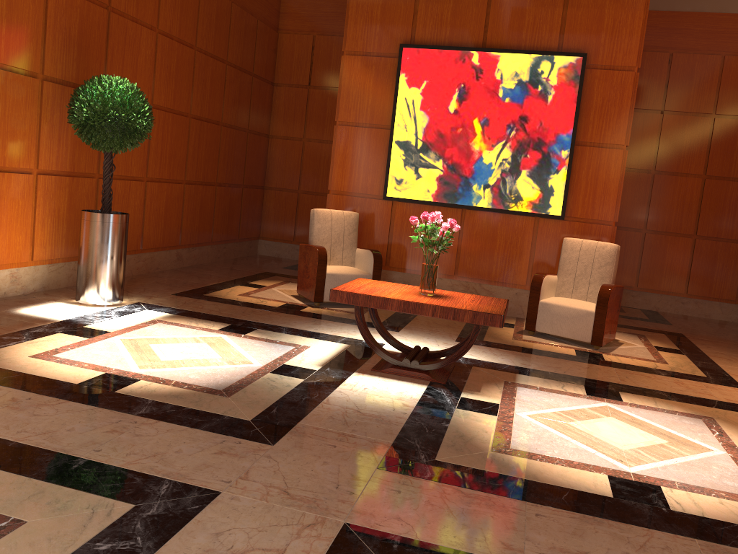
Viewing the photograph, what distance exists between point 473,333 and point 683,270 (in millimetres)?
5621

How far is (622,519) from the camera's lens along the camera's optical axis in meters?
2.63

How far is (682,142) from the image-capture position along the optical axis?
27.9ft

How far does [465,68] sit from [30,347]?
198 inches

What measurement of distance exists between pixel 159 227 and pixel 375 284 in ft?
12.0

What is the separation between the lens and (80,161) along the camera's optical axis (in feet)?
19.6

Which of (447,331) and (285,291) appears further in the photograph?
(285,291)

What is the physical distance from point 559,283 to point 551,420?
2.87 meters

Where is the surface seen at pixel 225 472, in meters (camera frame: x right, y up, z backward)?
(-0.60, -0.92, -2.66)

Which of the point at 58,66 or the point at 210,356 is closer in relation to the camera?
the point at 210,356

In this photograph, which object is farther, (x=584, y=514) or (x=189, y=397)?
(x=189, y=397)

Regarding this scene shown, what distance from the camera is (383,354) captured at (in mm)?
4407

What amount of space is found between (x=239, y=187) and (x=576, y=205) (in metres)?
4.77

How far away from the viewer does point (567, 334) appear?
597cm

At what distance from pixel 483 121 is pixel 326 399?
421 centimetres

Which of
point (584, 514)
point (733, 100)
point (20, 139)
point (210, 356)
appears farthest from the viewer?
point (733, 100)

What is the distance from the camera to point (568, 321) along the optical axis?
19.5 feet

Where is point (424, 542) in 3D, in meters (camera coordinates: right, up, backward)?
(0.20, -1.05, -2.30)

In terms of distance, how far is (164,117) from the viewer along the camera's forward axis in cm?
720

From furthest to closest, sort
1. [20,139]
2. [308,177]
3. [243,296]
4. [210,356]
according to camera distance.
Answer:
[308,177], [243,296], [20,139], [210,356]

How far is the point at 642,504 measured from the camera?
2.79 meters

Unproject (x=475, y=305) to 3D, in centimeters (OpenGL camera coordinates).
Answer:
(72, -36, -430)

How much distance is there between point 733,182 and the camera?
330 inches
